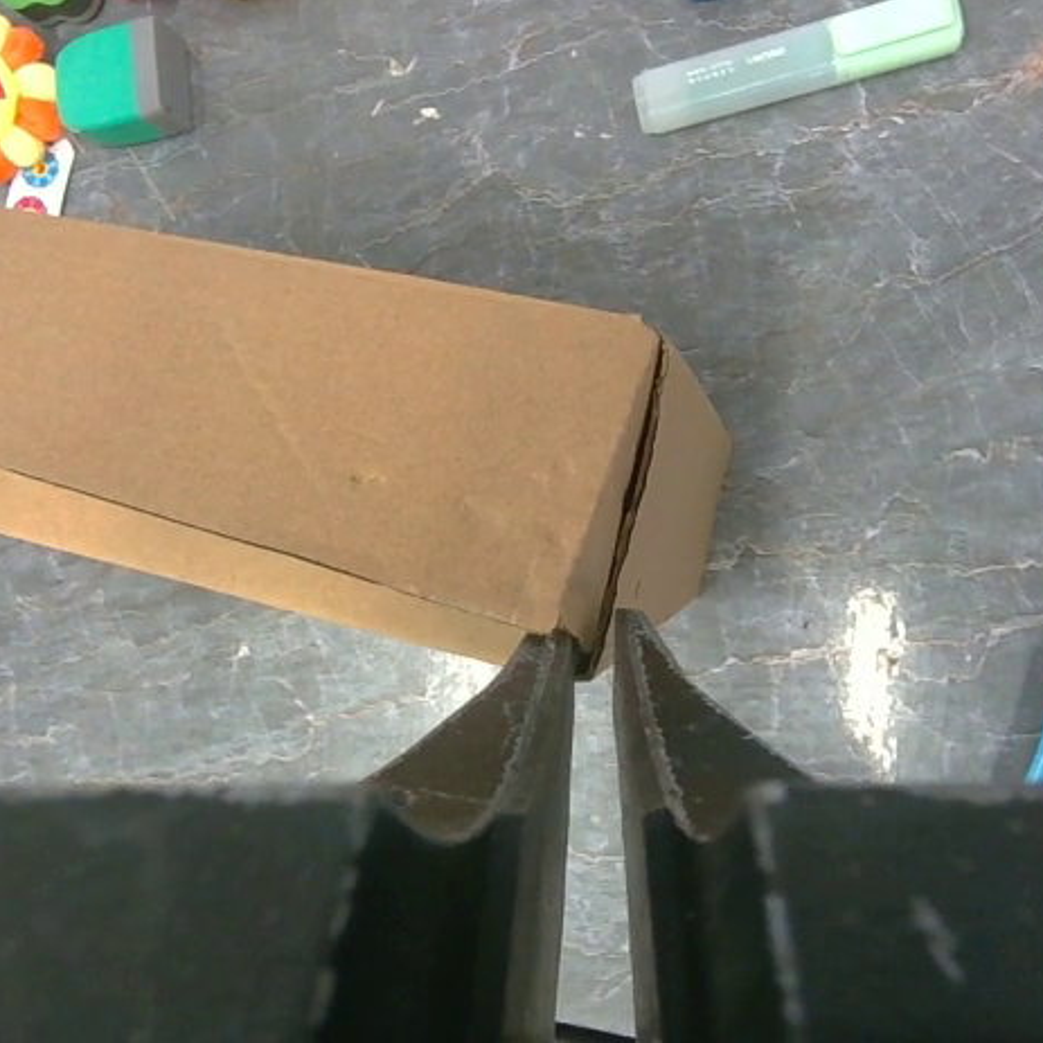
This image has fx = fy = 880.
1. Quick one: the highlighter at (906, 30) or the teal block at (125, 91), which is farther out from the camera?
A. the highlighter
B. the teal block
B
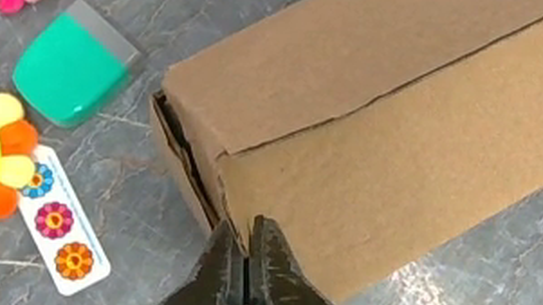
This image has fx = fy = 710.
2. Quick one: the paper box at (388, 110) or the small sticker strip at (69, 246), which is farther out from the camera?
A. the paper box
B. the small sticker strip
B
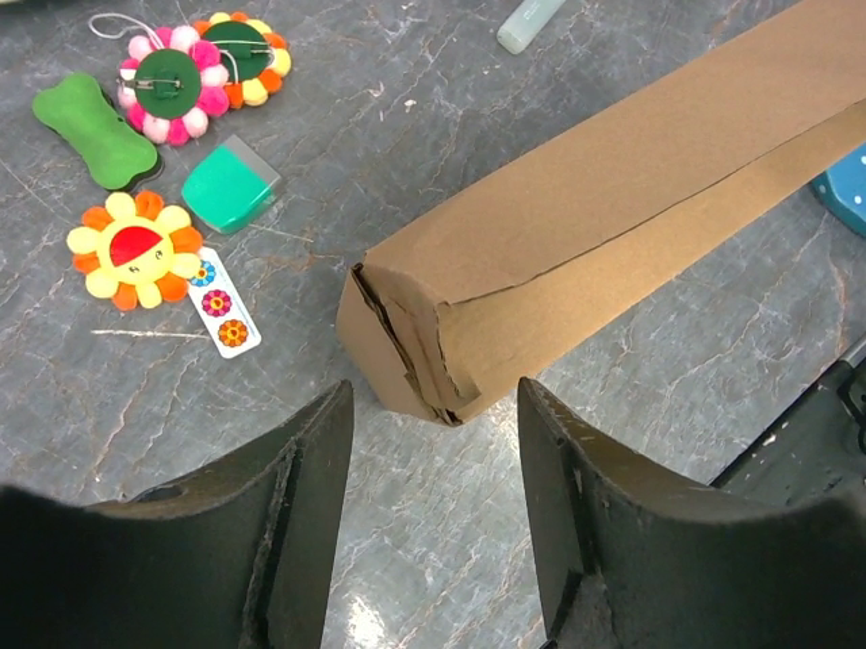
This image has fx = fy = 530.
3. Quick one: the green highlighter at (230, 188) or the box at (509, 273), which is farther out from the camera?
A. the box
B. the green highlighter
B
